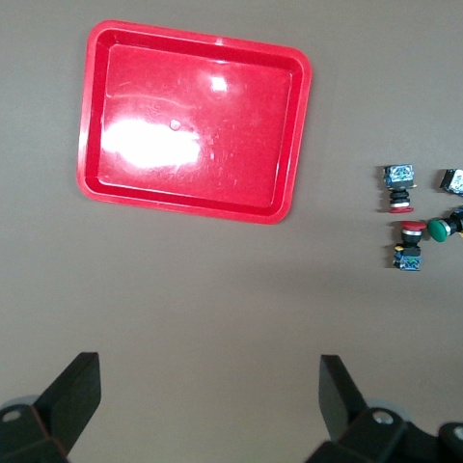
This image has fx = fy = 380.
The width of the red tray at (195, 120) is 0.34 m.
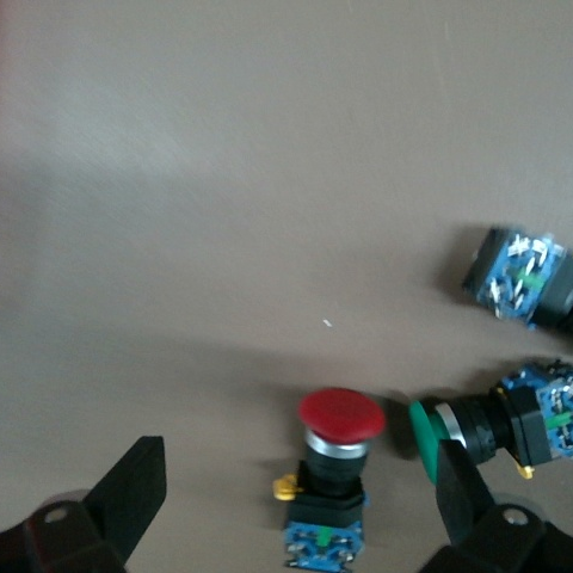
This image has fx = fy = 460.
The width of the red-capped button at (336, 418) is 0.04 m.
